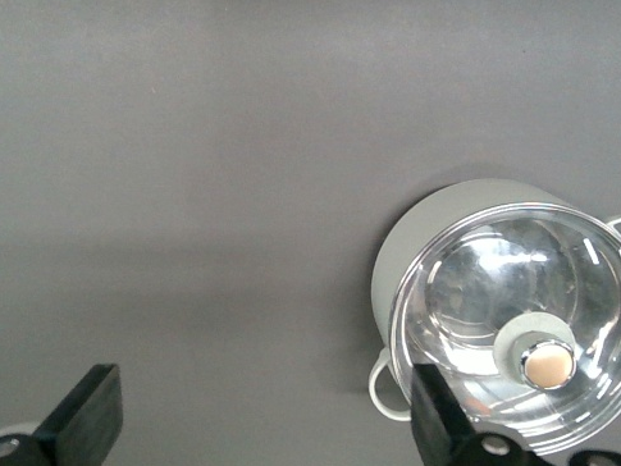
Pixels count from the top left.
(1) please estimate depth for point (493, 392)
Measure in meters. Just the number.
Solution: 0.529
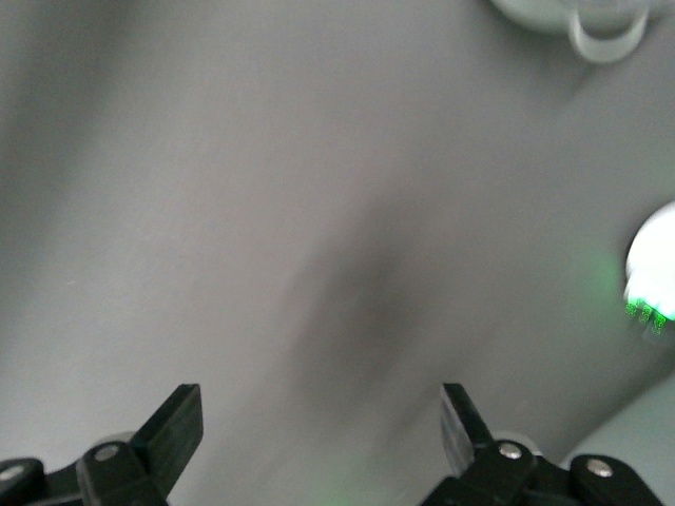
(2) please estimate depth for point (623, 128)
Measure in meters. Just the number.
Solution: 0.538
